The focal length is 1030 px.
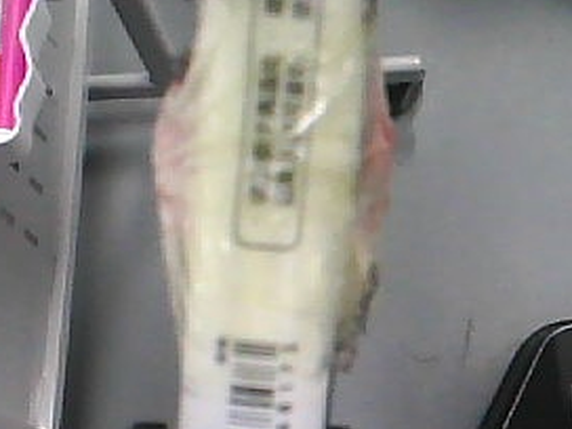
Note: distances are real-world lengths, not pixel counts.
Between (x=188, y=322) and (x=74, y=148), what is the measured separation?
730 mm

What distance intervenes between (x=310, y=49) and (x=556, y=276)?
1.046 m

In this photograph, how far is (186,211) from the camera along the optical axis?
0.290 ft

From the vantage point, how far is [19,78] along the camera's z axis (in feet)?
1.612

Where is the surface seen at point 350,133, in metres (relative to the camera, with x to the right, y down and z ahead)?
(0.005, -0.007, 0.088)

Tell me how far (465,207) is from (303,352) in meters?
1.063

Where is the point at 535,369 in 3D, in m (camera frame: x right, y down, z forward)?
(0.225, 0.140, 0.953)

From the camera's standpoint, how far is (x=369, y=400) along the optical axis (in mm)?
1069

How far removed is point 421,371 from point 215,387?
1005 mm

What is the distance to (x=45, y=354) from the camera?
2.339 ft

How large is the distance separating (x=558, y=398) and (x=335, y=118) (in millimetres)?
899

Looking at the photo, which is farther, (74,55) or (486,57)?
(486,57)

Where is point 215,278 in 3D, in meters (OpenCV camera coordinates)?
(-0.006, 0.005, 0.088)

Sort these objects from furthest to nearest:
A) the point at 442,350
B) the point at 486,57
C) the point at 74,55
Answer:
the point at 486,57 → the point at 442,350 → the point at 74,55

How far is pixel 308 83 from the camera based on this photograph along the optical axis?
0.286 feet

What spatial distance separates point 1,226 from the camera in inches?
25.62

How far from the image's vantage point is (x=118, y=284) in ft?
3.765

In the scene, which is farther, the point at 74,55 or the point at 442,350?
the point at 442,350

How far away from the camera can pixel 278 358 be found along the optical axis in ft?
0.291

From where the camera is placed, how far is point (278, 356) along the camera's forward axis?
0.089 metres

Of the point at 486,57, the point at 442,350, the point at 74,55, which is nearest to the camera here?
the point at 74,55

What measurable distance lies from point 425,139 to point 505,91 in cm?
10.6
